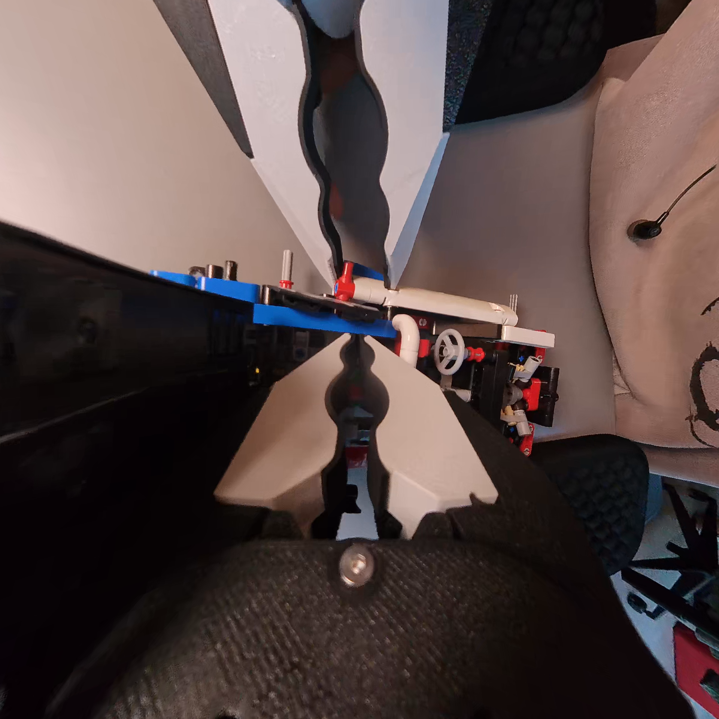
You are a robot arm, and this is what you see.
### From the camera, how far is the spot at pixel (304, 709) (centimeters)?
The spot at pixel (304, 709) lies at roughly 3.7 centimeters from the camera.

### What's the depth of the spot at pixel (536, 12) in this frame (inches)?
The camera is separated from the spot at pixel (536, 12) by 7.4 inches.

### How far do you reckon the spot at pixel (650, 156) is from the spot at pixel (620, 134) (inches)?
A straight line from the spot at pixel (650, 156) to the spot at pixel (620, 134) would be 1.0 inches long.

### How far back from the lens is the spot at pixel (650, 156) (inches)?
Looking through the camera, the spot at pixel (650, 156) is about 7.9 inches away.

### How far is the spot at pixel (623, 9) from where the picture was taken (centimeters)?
The depth of the spot at pixel (623, 9) is 25.9 centimeters.

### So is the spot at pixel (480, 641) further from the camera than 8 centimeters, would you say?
no

